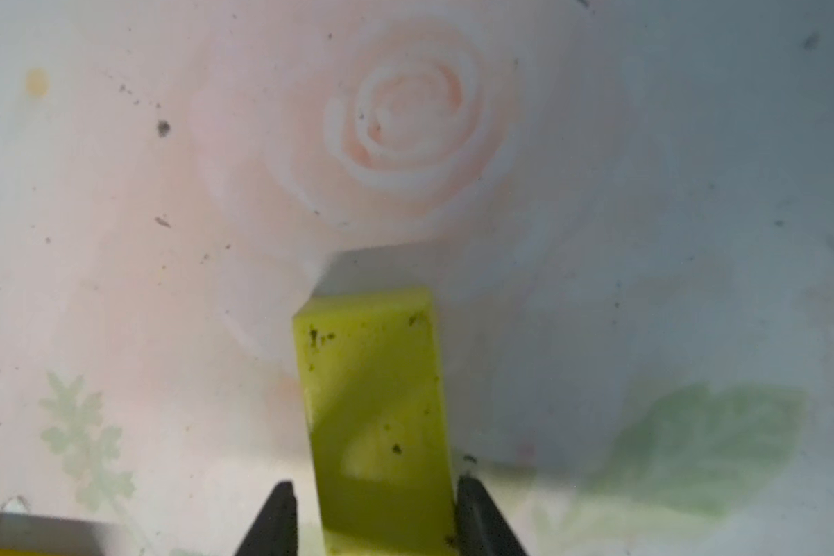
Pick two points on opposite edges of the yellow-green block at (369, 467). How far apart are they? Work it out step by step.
Actual size ~ 2.5 cm
Opposite edges: (316, 474), (450, 459)
Apparent size = sqrt((450 - 316)**2 + (474 - 459)**2) = 135 px
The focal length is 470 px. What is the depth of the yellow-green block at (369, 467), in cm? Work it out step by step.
Distance from the camera = focal length * actual size / apparent size = 470 * 2.5 / 135 = 8.7 cm
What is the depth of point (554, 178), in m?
0.10
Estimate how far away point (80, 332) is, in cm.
11.7
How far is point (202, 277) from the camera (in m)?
0.11
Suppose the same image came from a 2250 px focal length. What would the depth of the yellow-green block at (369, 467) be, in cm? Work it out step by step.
Distance from the camera = focal length * actual size / apparent size = 2250 * 2.5 / 135 = 41.7 cm
